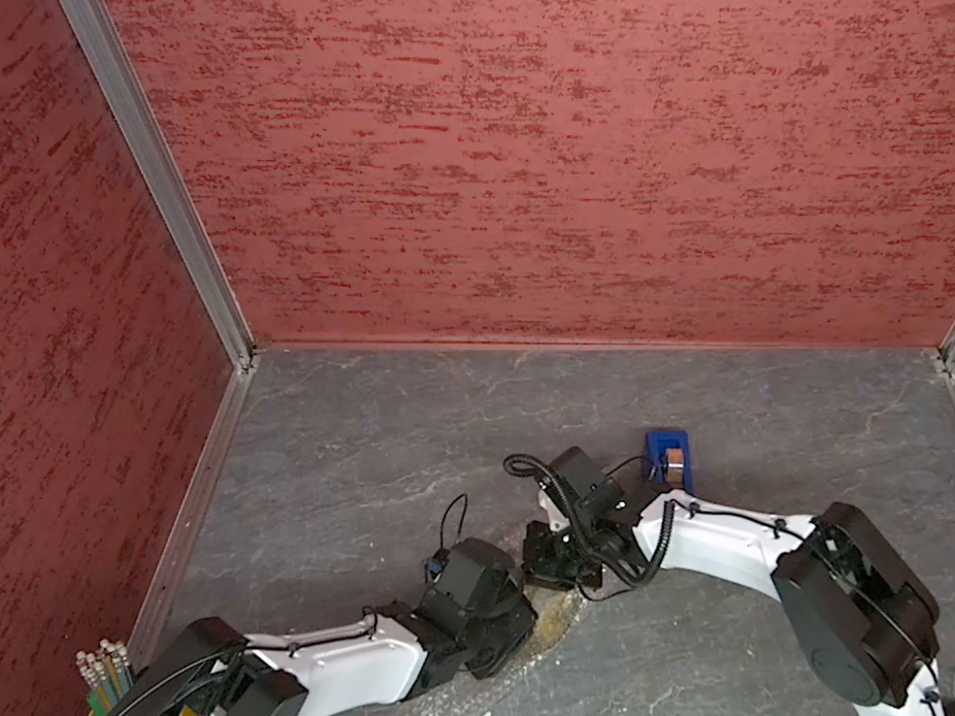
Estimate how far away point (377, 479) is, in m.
1.069
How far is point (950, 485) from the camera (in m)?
1.074
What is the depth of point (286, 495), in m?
1.053
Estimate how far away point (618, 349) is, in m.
1.244
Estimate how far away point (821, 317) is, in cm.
121.8
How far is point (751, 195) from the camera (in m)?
1.038
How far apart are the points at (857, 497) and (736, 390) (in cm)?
25.1
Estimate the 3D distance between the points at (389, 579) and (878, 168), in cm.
85.3
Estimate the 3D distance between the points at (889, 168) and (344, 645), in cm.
90.9
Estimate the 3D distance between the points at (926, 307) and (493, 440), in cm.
72.6
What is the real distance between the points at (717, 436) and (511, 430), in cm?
31.3
